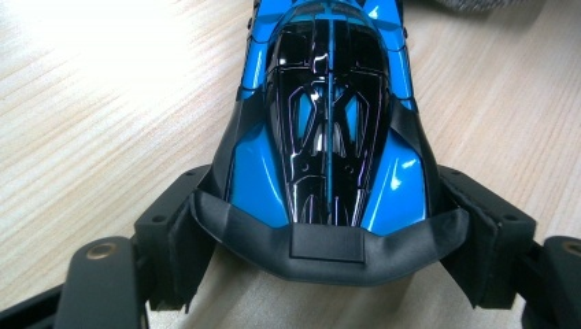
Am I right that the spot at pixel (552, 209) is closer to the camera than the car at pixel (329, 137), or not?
no
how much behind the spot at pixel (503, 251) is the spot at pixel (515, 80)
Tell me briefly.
My estimate is 8.2 centimetres.
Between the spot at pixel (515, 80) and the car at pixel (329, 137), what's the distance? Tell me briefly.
12.3 centimetres or so.
